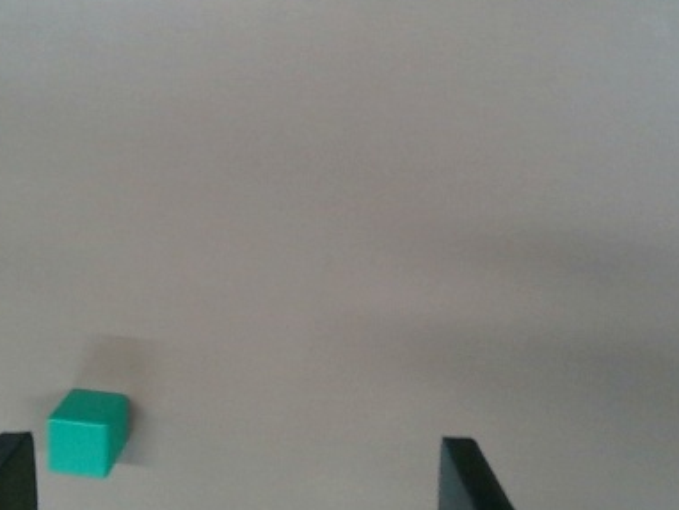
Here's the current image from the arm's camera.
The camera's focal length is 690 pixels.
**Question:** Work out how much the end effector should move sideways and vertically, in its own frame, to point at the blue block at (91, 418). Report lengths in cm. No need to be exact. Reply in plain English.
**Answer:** The alignment correction needed for the blue block at (91, 418) in the tool frame is 14cm to the left and 15cm down.

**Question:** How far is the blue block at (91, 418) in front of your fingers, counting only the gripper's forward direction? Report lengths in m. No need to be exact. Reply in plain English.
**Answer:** The forward offset of the blue block at (91, 418) from the gripper's fingertips along the tool axis is 0.36m.

